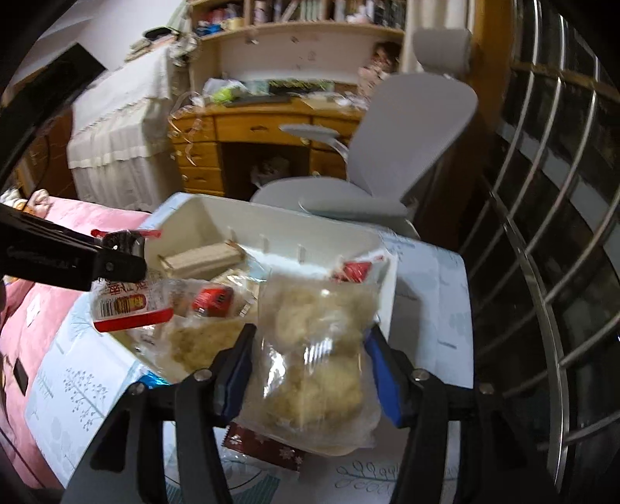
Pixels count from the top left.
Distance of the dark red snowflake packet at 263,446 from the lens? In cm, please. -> 18.4
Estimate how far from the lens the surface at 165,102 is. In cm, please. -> 94.8
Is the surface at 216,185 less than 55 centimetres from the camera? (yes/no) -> no
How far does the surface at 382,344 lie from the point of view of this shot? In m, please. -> 0.096
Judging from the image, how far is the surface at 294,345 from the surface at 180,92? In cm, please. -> 160.5
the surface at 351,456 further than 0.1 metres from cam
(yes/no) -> yes
